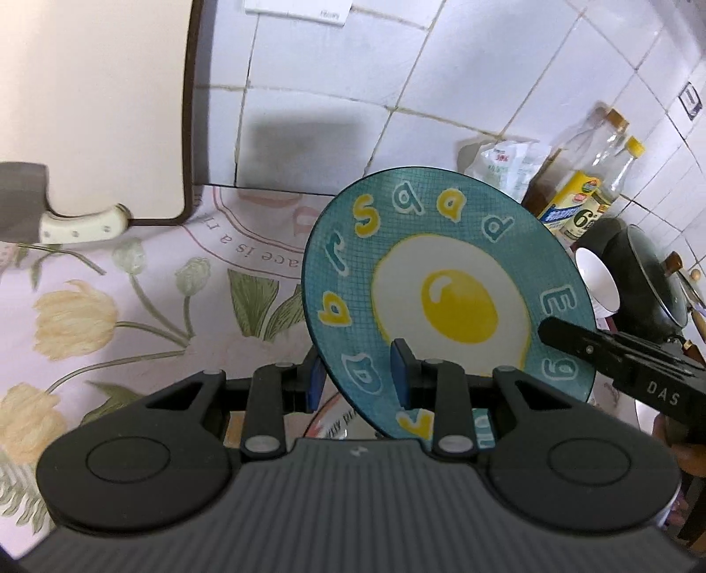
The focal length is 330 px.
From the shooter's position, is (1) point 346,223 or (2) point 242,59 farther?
(2) point 242,59

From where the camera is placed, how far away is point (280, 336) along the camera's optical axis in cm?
28.1

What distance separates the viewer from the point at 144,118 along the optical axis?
213 mm

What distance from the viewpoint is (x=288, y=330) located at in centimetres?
28.6

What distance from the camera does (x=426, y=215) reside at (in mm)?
220

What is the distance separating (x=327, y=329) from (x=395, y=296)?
53 millimetres

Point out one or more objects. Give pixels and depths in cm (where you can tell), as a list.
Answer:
- egg-print plate (446, 304): 19.6 cm
- cutting board (93, 106)

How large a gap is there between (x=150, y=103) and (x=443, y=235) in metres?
0.26

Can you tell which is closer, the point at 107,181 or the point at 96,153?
the point at 96,153

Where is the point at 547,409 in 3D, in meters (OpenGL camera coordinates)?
(0.054, -0.038, -0.075)

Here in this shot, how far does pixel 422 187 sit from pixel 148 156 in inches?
9.34

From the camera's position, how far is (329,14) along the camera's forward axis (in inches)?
8.39

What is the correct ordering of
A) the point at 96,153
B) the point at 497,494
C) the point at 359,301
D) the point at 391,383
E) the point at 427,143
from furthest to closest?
the point at 427,143 → the point at 96,153 → the point at 359,301 → the point at 391,383 → the point at 497,494

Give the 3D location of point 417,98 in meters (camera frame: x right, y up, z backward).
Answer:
(0.065, 0.183, -0.308)

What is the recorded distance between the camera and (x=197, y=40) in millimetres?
183

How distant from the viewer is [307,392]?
9.5 cm

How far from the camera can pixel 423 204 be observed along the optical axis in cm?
22.1

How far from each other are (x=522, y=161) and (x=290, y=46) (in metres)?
0.31
